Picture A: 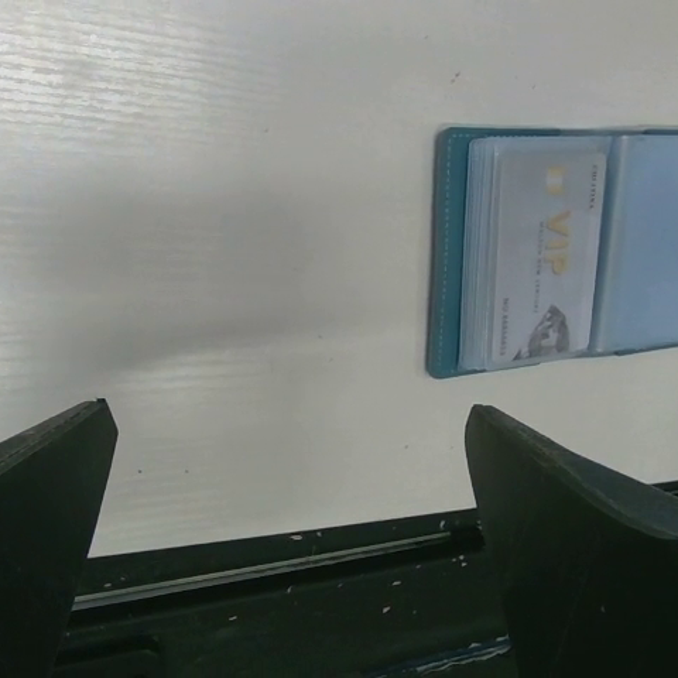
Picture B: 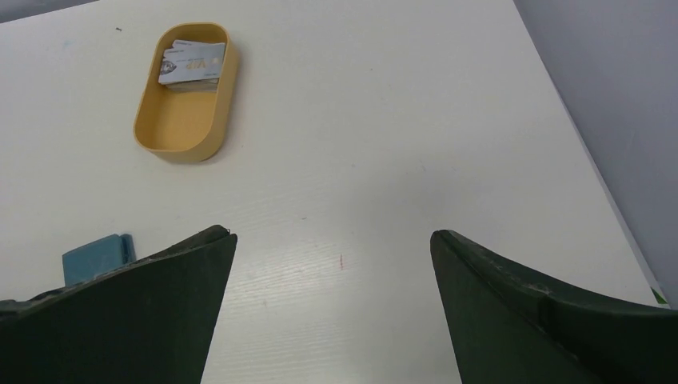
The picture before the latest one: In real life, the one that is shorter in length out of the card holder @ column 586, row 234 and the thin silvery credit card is the thin silvery credit card.
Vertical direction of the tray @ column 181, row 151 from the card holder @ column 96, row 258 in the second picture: up
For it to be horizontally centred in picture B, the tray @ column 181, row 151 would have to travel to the right.
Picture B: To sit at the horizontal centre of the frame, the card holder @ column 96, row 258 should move right.
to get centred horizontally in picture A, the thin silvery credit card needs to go left.
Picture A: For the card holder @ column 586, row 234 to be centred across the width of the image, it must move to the left.
